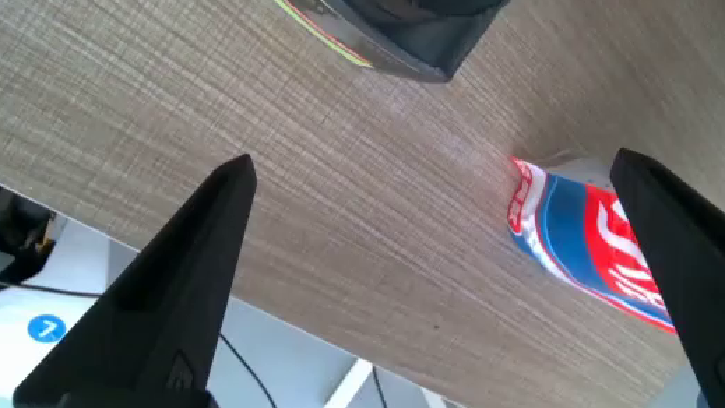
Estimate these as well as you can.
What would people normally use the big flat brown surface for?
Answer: Putting things on
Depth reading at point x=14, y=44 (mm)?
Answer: Approx. 178 millimeters.
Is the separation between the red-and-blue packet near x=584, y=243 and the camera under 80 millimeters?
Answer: No.
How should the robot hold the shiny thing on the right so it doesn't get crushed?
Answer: Grip it gently
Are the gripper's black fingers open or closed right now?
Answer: Open
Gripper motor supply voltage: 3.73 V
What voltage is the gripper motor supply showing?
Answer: The gripper motor supply is showing 3.73 V.
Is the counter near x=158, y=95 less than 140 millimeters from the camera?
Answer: No.
